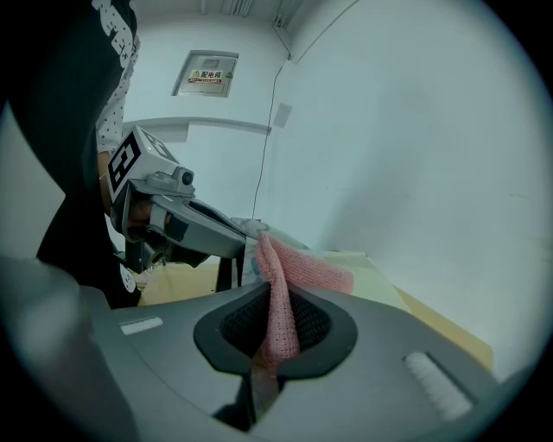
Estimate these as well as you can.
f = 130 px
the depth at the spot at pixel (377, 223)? 0.349 m
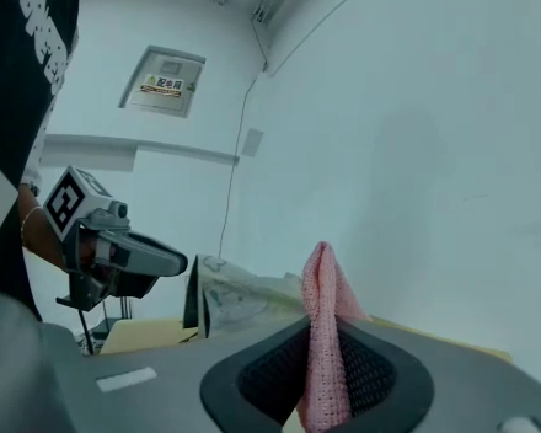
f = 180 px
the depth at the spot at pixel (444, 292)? 0.249 m
